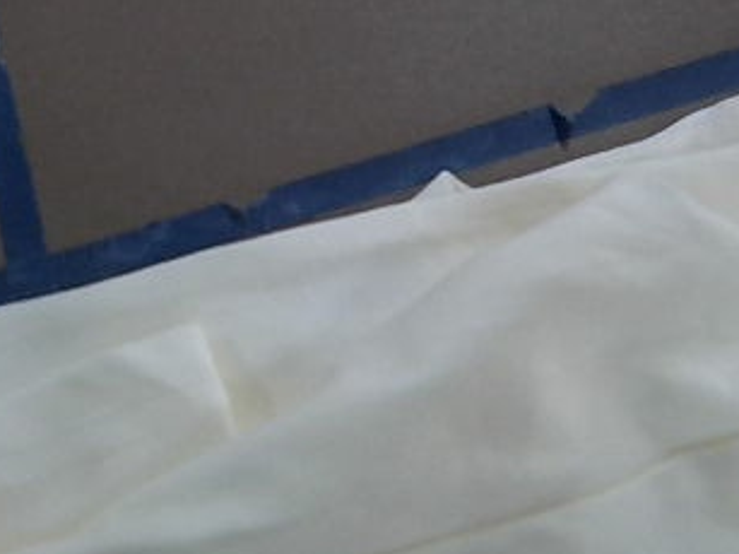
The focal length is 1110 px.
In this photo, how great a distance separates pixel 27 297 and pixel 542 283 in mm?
114

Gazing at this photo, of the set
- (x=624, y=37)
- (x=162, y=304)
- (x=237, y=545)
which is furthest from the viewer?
(x=624, y=37)

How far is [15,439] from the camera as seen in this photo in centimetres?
23.0

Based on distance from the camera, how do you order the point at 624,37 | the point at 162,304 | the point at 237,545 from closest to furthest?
the point at 237,545, the point at 162,304, the point at 624,37

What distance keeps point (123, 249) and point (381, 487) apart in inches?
3.22

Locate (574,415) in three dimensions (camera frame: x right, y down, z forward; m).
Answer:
(0.041, 0.028, 0.226)

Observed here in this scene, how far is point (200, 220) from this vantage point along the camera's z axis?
253mm

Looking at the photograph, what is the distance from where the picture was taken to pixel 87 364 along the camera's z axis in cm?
23.5

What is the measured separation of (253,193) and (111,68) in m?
0.050

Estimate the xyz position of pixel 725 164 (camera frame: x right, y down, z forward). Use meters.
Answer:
(0.078, -0.025, 0.244)

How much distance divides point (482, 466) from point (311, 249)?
6.0cm

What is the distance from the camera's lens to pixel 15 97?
26.7cm

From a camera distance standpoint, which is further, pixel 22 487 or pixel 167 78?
pixel 167 78

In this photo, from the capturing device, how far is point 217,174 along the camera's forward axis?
0.257 m

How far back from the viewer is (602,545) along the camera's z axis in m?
0.220

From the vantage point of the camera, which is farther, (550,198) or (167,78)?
(167,78)

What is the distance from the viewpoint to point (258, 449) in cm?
22.0

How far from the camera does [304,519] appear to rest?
214mm

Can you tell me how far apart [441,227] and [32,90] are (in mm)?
106

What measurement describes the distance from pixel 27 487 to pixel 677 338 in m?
0.136

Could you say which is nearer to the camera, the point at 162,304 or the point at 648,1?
the point at 162,304

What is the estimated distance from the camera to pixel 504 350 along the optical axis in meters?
0.229

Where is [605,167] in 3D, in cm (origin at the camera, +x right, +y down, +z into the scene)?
(5.2, -2.4, 24.5)
